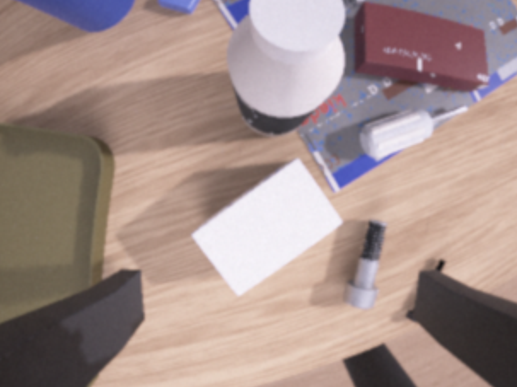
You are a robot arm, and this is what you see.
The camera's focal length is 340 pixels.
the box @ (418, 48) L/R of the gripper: right
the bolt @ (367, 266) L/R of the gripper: right
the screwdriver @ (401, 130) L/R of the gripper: right
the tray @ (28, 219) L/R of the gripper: left
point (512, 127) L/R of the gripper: right
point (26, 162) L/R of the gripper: left
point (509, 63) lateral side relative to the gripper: right
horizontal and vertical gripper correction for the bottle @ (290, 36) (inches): right: 0.0, up: 3.5
